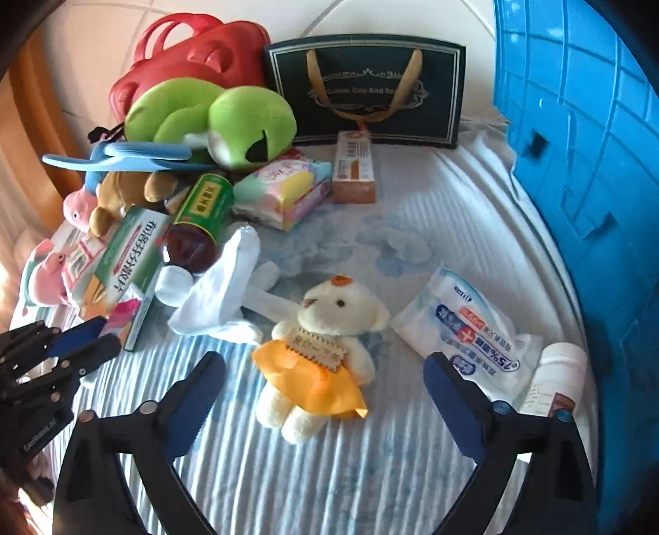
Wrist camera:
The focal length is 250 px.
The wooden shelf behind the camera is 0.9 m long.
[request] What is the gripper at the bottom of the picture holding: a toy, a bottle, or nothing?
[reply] Nothing
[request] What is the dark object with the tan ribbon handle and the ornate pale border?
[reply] It is a gift bag.
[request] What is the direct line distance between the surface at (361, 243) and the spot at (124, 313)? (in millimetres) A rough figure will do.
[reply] approx 205 mm
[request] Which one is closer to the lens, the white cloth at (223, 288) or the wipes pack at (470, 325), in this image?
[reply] The white cloth, it seems.
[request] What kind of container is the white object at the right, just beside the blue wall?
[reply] Bottle
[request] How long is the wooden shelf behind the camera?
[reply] The wooden shelf is 0.9 m long.
